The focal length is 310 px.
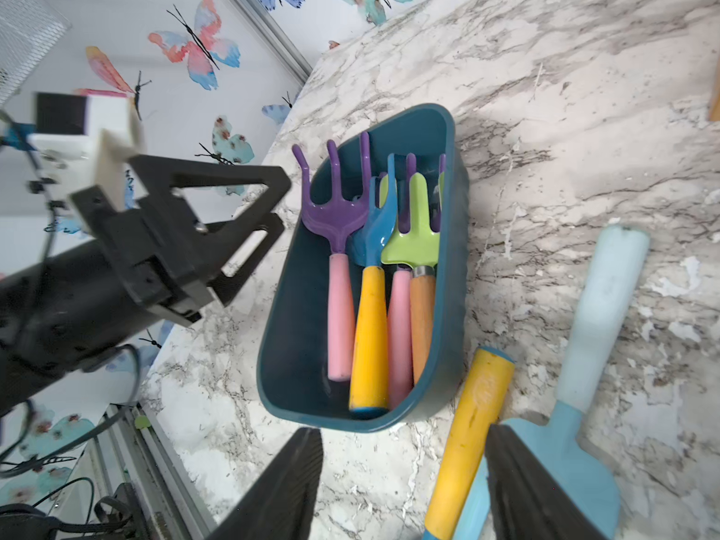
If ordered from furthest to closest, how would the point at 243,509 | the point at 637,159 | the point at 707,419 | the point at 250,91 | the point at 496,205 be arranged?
the point at 250,91
the point at 496,205
the point at 637,159
the point at 707,419
the point at 243,509

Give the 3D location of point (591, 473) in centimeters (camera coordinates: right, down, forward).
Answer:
(11.5, 9.4, 14.2)

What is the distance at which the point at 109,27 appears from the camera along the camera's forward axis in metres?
0.55

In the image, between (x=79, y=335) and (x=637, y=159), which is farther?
(x=637, y=159)

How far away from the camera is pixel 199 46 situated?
622 mm

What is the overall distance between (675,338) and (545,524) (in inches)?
6.12

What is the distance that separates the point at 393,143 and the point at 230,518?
0.923 feet

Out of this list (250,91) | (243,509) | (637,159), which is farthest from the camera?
(250,91)

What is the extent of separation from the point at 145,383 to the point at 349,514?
46.6cm

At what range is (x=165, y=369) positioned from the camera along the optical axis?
52.7 cm

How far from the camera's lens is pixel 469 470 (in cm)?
17.4

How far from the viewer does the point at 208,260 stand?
0.548ft

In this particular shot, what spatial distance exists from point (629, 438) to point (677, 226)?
118mm

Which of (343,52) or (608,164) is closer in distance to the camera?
(608,164)

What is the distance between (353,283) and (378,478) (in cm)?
14.2

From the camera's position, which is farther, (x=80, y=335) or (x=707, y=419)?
(x=80, y=335)

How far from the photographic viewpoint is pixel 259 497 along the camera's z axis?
0.07m

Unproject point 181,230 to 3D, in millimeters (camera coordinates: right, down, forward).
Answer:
(-88, -19, 167)

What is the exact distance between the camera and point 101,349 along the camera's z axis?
0.592 ft

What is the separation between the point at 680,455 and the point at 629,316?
0.217ft

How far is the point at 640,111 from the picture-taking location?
204 mm

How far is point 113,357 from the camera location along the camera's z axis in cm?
18.7

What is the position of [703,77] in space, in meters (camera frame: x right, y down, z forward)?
(0.232, -0.122, 0.185)
